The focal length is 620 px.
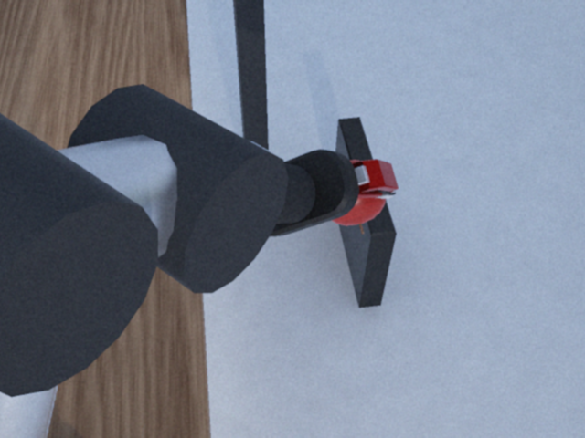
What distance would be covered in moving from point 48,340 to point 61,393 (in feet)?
1.178

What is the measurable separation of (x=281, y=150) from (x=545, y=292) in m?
0.738

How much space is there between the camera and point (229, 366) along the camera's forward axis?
50.31 inches

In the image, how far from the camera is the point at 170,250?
0.316 meters

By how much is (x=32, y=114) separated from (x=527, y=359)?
3.441 feet

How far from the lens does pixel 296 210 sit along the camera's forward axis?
1.495 ft

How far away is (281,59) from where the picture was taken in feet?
6.376

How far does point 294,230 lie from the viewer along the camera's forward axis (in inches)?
19.56

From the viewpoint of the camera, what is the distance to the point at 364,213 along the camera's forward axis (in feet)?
1.890

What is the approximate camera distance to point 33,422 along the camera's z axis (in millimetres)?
282

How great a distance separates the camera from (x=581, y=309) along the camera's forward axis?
137.5 centimetres

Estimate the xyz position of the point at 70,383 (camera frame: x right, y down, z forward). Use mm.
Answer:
(-204, 152, 566)

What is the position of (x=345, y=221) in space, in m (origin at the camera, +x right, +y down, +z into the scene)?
(0.049, 0.002, 0.585)

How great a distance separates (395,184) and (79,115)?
1.544ft

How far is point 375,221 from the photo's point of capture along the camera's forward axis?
118.9 cm

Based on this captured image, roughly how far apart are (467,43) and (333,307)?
3.546 ft

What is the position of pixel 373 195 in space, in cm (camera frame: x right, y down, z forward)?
(6.8, -1.9, 52.5)

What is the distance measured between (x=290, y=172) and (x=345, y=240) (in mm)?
1013
